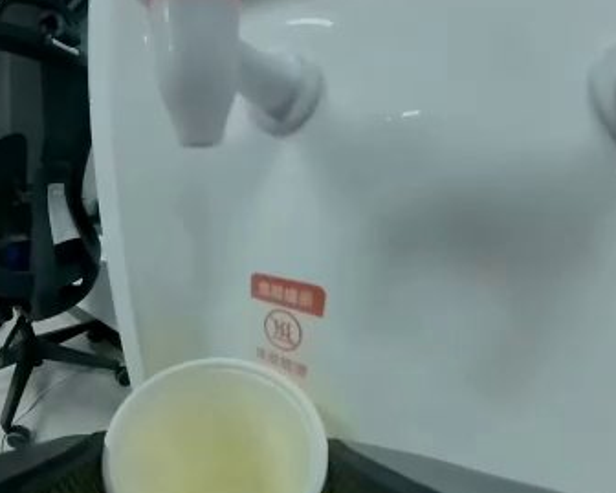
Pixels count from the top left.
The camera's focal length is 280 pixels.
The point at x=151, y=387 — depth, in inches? 3.0 in
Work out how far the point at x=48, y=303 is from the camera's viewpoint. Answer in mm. 430 mm
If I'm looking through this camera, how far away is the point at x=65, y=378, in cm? 59.1 cm
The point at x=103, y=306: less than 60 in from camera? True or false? True
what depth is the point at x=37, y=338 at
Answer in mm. 556 mm
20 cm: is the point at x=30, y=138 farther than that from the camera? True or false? True
